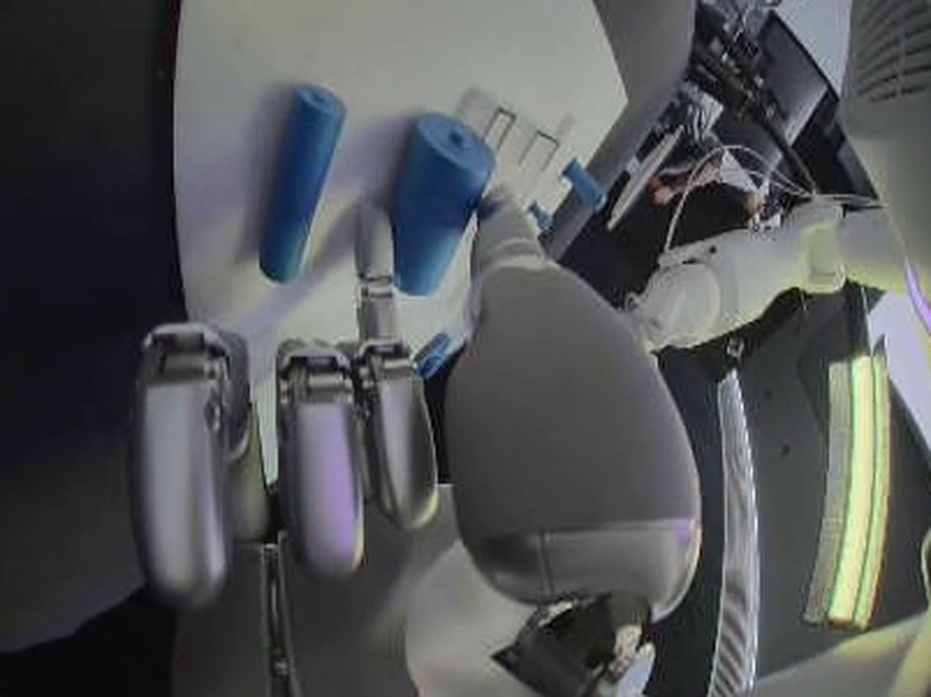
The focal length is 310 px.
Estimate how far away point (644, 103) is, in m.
0.358
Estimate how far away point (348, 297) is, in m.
0.161
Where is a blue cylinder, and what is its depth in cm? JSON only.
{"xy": [311, 135], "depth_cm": 7.0}
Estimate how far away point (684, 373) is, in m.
1.961
